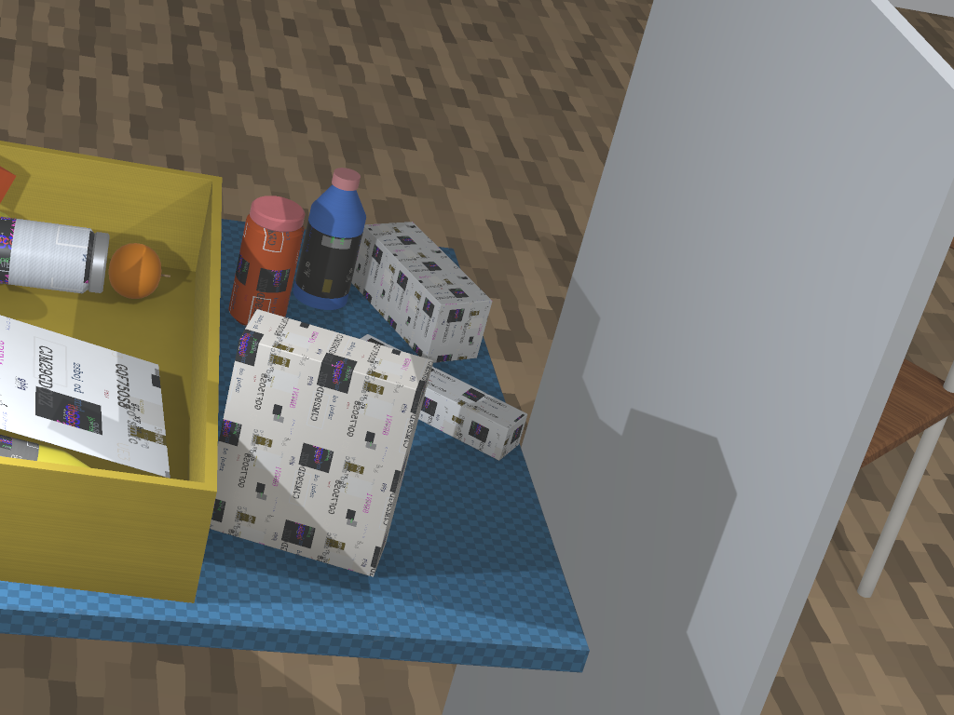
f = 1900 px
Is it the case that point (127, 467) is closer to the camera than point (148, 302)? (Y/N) Y.
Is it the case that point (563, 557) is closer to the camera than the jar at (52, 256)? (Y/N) N.
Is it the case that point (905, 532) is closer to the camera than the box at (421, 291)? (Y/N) N.
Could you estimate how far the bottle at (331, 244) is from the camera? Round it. 7 ft.
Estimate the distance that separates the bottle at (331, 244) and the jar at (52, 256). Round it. 1 ft.
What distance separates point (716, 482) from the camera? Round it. 6 ft.
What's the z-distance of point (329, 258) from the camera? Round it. 7 ft.
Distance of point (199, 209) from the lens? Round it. 7 ft.
